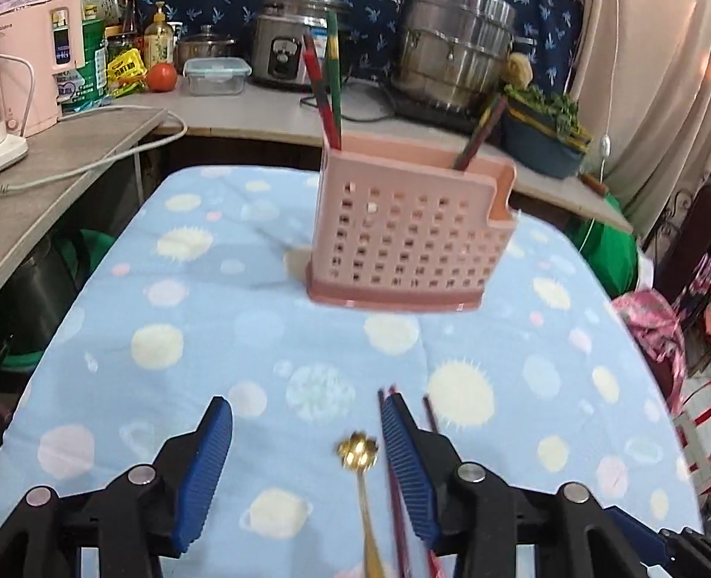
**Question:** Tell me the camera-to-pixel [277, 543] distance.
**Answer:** Around 18.3 cm.

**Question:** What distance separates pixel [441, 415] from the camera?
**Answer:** Around 27.8 cm.

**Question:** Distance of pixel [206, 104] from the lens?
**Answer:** Around 64.5 cm.

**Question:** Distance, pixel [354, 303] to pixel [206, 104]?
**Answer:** Around 57.4 cm.

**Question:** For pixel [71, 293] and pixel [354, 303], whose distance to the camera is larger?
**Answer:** Pixel [71, 293].

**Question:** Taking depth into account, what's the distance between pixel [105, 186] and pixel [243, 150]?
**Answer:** Around 27.0 cm.

